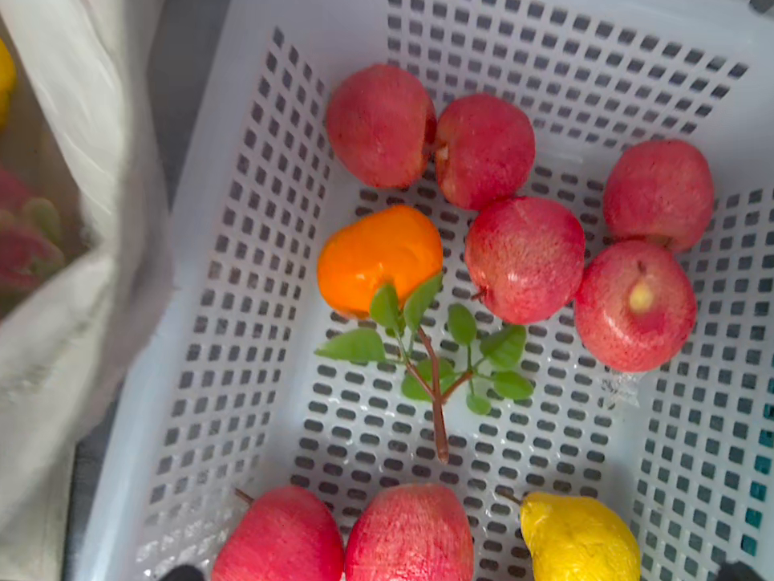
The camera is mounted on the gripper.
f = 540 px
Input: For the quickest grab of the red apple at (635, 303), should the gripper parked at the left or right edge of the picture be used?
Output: right
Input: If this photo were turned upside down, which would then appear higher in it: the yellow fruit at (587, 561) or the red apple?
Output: the yellow fruit
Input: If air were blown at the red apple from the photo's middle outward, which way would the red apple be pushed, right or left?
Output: right
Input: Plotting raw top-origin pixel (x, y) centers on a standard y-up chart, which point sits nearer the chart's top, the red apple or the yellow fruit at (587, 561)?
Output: the yellow fruit
